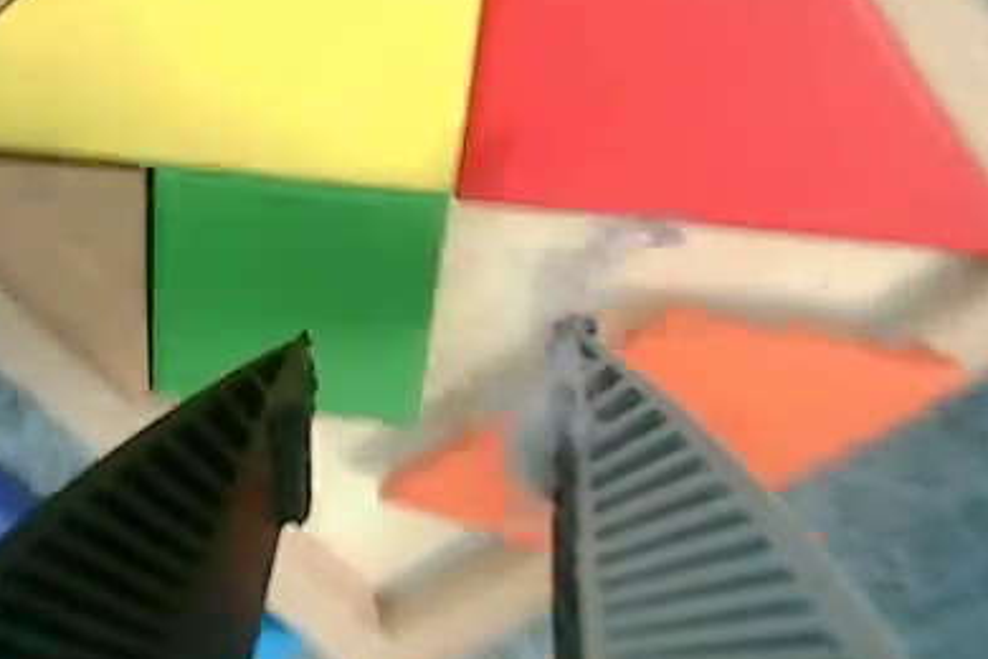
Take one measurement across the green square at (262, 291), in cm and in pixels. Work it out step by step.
Physical span: about 3.6 cm
Opposite edges: (149, 281), (432, 308)
Span in the image = sqrt((432 - 149)^2 + (308 - 281)^2) = 284 px
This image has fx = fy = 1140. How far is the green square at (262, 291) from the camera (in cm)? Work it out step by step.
Distance = focal length * physical span / span in the image = 1140 * 3.6 / 284 = 14.5 cm
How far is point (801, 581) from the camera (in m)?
0.09
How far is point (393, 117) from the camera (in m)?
0.13
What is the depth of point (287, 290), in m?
0.14
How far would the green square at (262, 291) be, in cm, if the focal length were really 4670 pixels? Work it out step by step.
Distance = focal length * physical span / span in the image = 4670 * 3.6 / 284 = 59.2 cm
